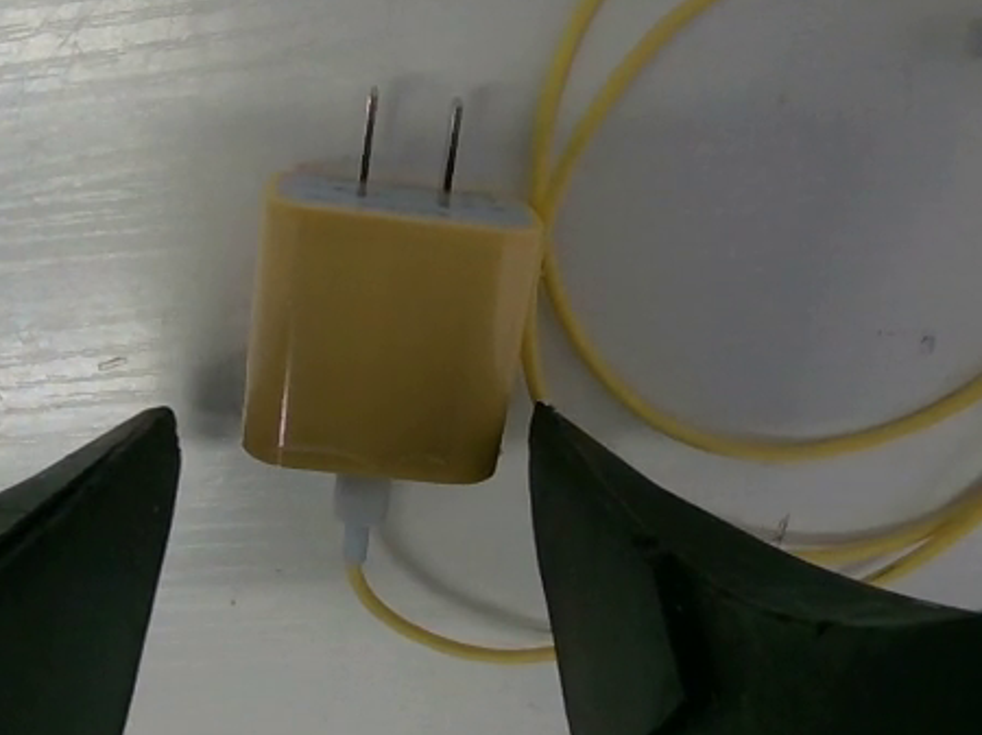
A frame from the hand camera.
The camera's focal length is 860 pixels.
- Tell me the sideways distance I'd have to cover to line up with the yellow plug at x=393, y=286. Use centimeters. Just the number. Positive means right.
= 0.7
